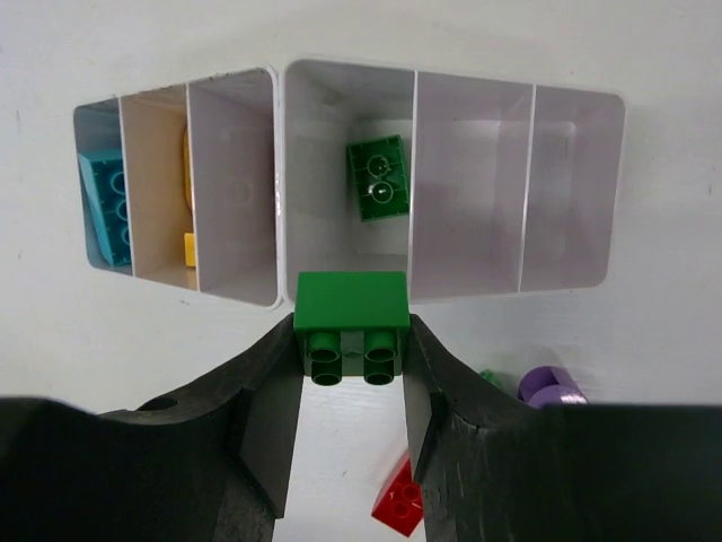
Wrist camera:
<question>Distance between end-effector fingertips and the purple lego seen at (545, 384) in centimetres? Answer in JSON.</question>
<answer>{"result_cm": 18.5}</answer>
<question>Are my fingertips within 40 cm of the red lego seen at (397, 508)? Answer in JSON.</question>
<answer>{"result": true}</answer>
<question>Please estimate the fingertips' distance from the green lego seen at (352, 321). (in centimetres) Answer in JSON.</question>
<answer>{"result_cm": 2.2}</answer>
